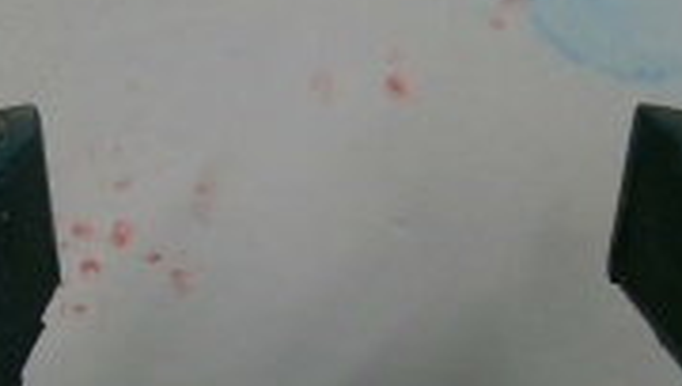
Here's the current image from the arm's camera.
Q: In this picture, how far from the camera is pixel 414,58? No need to be exact. Tell me briefly.
A: Pixel 414,58 lies at roughly 16 cm from the camera.
Q: Length of the straight line joining pixel 539,331 and pixel 414,58? No need to be exact. Tell me briefly.
A: The actual distance between pixel 539,331 and pixel 414,58 is close to 6 cm.
Q: How far does pixel 81,1 lie from the point of view of this shot? No need to be exact. Tell me briefly.
A: Relative to the camera, pixel 81,1 sits at a depth of 19 cm.
Q: Find the distance between pixel 9,259 and pixel 62,183. No need to be exact. Tell me briefly.
A: The vector from pixel 9,259 to pixel 62,183 has a length of 7 cm.
Q: In this picture, how far from the camera is pixel 9,259? No need to be exact. Tell me briefly.
A: The camera sees pixel 9,259 at a depth of 9 cm.
Q: Pixel 81,1 to pixel 149,126, how far? No need to be exact. Tell me briefly.
A: Going straight from pixel 81,1 to pixel 149,126 covers 4 cm.
